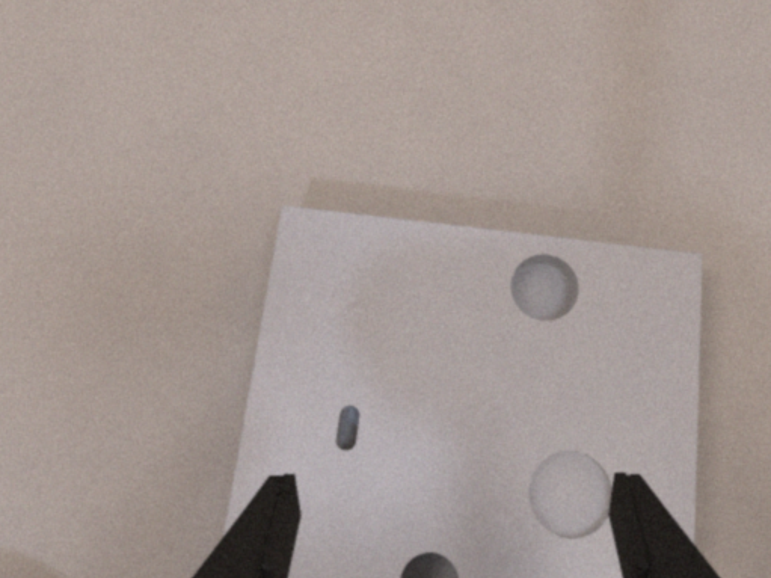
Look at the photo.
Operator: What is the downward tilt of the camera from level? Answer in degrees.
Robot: 76
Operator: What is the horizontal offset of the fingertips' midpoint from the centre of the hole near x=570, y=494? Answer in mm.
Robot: 35
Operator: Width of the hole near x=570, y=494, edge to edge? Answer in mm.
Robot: 23
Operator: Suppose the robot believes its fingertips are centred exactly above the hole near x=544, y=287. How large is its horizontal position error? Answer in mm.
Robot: 63
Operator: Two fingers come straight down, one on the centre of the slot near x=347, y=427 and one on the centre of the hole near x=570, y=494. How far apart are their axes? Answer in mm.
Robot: 64
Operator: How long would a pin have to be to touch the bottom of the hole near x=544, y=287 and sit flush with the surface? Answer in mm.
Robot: 10
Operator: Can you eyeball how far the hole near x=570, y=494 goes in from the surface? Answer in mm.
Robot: 4
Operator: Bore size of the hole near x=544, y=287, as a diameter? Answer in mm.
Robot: 20
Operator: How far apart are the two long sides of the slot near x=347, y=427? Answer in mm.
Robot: 6
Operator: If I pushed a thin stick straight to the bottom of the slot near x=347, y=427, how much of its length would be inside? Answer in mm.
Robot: 10
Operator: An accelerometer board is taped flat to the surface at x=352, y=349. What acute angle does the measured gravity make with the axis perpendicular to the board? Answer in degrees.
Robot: 0
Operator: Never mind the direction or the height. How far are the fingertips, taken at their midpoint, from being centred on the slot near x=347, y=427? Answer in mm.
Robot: 31
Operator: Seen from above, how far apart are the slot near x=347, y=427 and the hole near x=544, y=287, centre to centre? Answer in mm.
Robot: 70
